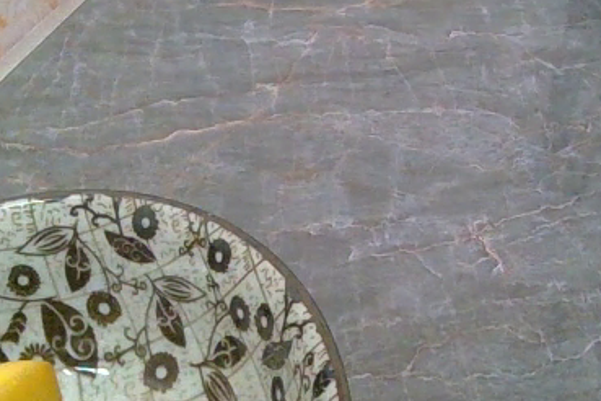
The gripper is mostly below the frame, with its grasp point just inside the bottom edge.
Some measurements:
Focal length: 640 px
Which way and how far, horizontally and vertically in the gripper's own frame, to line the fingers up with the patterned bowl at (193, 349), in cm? Aligning the claw with the patterned bowl at (193, 349) in the gripper frame takes 4.2 cm left and 3.5 cm down.
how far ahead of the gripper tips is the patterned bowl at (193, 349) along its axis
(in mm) The along-axis distance from the fingertips to the patterned bowl at (193, 349) works out to 46 mm.
